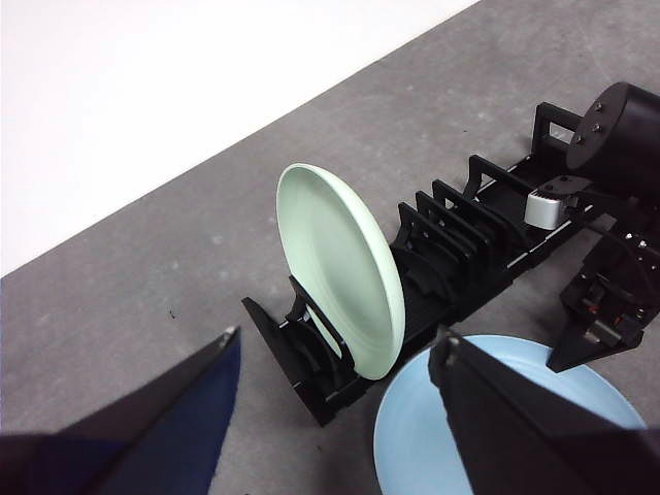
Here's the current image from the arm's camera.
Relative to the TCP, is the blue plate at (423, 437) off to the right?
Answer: Yes.
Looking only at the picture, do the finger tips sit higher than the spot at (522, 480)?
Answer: Yes.
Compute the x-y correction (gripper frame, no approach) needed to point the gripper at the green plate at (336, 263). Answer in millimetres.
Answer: Left by 1 mm, down by 100 mm.
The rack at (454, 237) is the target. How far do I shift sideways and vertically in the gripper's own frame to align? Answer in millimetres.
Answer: Right by 112 mm, down by 76 mm.
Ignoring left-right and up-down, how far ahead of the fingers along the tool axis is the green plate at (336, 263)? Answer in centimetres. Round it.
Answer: 30 cm.
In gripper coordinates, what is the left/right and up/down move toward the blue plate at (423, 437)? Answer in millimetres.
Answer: Right by 74 mm, down by 226 mm.
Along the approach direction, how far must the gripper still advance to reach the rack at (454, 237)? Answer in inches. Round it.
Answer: 12 in.
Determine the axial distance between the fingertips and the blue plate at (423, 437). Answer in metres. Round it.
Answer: 0.21 m.
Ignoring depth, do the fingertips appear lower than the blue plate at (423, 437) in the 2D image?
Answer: No.
